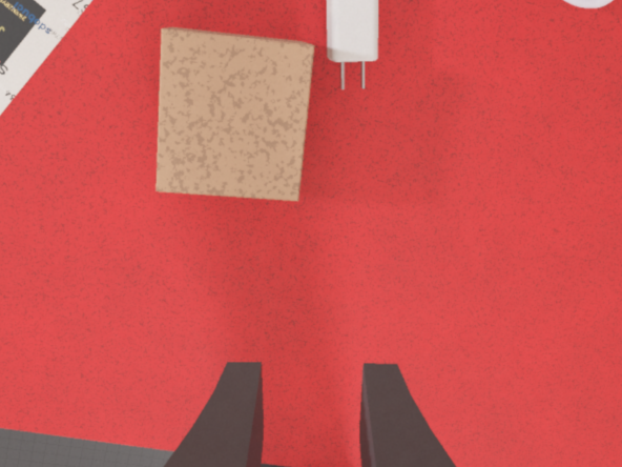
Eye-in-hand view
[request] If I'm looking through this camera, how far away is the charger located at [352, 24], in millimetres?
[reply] roughly 354 millimetres
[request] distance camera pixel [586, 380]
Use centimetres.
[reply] roughly 49.0 centimetres
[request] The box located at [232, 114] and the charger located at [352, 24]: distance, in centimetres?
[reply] roughly 9.2 centimetres
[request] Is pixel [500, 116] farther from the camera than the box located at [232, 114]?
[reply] yes
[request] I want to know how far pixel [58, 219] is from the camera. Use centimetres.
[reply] roughly 39.7 centimetres
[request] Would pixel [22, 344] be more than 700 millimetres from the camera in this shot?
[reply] no
